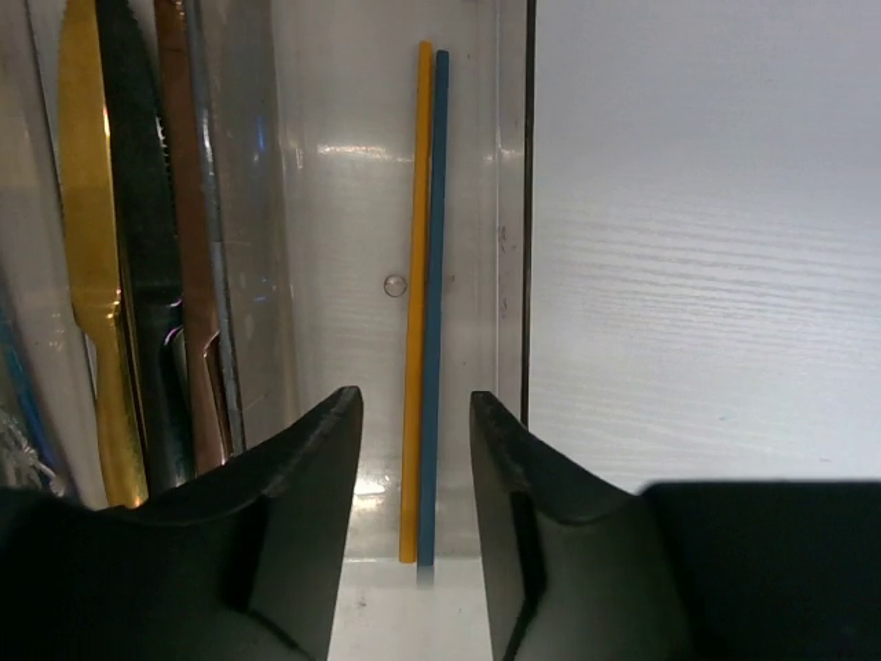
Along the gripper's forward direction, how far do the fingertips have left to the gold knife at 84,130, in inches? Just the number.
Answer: 3.3
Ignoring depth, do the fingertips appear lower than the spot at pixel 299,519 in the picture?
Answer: no
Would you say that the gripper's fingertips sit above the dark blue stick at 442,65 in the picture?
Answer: no
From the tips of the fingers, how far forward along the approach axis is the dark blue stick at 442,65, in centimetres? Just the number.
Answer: 10.0
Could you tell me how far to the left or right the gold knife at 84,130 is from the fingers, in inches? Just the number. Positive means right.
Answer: -4.4
